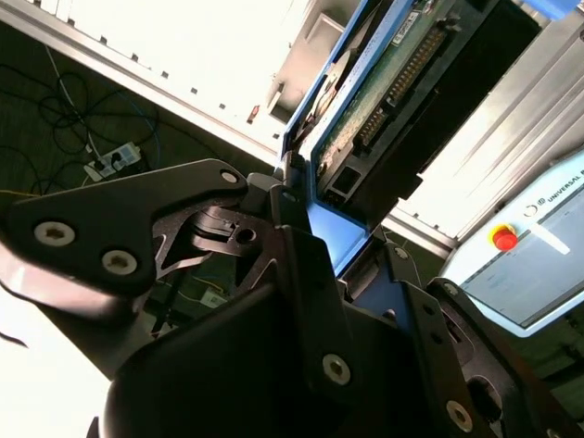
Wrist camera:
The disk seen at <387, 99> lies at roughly 119 mm from the camera.
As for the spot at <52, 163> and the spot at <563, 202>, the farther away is the spot at <52, 163>.
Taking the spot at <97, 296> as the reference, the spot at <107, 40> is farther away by 374 mm.
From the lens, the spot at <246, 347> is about 70 mm away.
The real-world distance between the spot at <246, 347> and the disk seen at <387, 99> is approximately 89 mm.
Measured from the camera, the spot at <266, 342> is 73 mm away.
